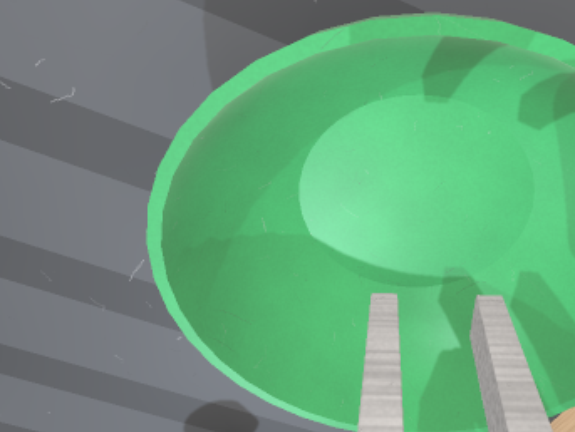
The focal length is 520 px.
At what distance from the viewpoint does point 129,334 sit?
0.195 m

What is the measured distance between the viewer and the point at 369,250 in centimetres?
14.7

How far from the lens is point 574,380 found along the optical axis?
0.409 ft

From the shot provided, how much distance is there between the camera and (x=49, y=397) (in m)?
0.228

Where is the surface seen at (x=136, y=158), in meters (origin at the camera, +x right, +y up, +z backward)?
(-0.040, 0.016, -0.147)

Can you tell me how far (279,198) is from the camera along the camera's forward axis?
138mm

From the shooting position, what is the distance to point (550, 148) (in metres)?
0.113

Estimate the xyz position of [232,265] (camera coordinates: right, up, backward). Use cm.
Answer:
(-1.4, -1.3, -13.9)

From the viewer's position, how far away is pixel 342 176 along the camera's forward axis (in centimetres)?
13.4

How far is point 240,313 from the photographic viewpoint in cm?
14.3

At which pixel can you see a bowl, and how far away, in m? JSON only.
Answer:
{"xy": [426, 216], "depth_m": 0.136}
